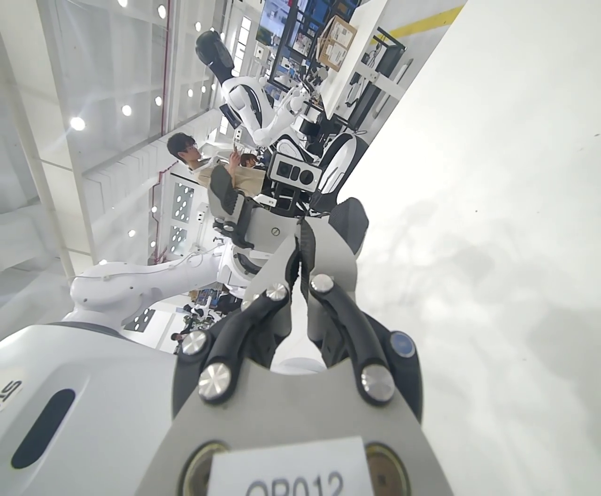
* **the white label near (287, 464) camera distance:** 4.3 centimeters.
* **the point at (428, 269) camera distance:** 26.4 centimeters.
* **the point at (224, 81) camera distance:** 143.1 centimeters.
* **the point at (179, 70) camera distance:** 436.2 centimeters.
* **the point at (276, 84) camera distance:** 223.7 centimeters.
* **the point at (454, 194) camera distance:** 26.6 centimeters.
